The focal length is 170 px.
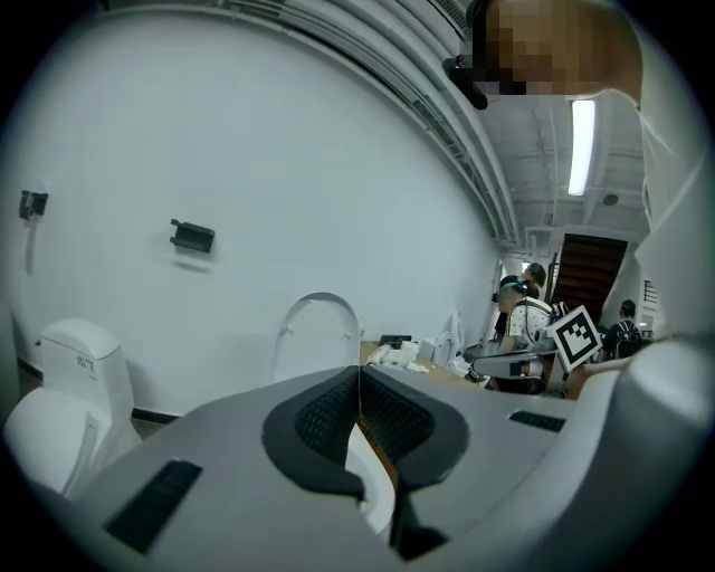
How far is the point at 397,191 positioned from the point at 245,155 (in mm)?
967

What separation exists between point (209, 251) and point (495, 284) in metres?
4.436

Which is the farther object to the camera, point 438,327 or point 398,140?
point 438,327

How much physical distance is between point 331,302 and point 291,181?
2.041ft

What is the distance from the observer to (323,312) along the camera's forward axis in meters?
0.681

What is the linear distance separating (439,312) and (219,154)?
2.096 metres

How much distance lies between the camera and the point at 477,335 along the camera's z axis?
9.255 ft

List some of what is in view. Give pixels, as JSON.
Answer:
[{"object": "toilet tank", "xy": [78, 361]}]

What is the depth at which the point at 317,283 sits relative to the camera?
89.5 cm

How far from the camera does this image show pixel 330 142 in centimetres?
78.5

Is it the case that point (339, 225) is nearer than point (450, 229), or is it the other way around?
point (339, 225)

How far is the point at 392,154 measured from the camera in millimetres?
1039

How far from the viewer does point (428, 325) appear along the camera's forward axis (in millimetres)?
1588

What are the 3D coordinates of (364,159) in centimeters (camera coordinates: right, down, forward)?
(5.4, -79.8, 92.3)

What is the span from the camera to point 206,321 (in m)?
0.608

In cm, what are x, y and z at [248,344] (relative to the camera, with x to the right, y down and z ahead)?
(-53.4, 29.7, 73.0)

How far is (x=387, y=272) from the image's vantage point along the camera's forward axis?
3.807 ft

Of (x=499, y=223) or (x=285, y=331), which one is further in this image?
(x=499, y=223)
